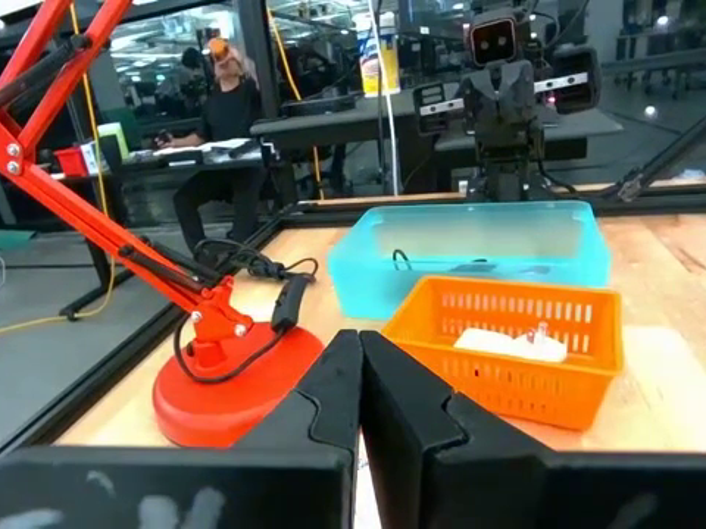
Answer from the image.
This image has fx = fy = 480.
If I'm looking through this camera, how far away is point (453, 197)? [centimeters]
Roughly 88.0 centimeters.

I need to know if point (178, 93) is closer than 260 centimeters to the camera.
No.

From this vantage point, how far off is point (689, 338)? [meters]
Roughly 0.406 meters.

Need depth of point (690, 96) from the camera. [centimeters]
Roughly 322.8 centimeters.

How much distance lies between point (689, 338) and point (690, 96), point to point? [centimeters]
Roughly 358.3 centimeters.

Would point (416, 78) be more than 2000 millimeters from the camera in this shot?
No.

